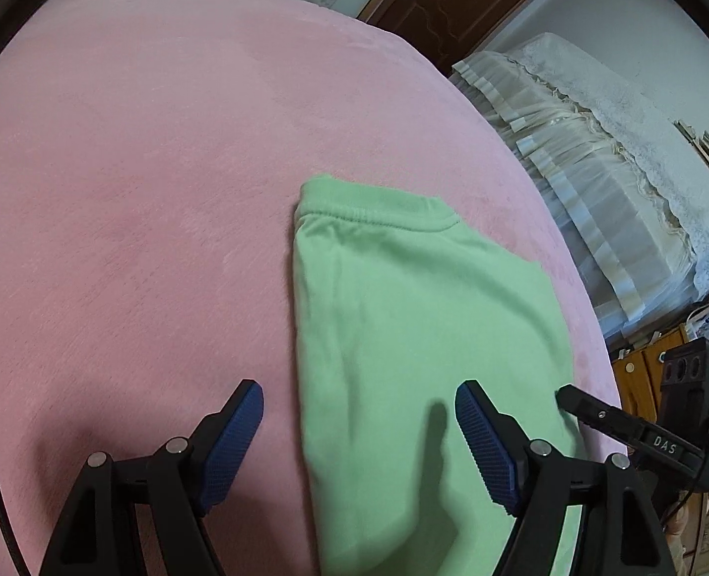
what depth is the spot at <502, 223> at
About 30.8 cm from the camera.

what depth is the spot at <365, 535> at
About 9.2 cm from the camera.

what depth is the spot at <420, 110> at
About 38.5 cm from the camera.

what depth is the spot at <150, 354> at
About 9.2 cm from the camera.

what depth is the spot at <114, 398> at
About 7.7 cm from the camera.

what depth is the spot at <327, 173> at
About 19.4 cm from the camera.

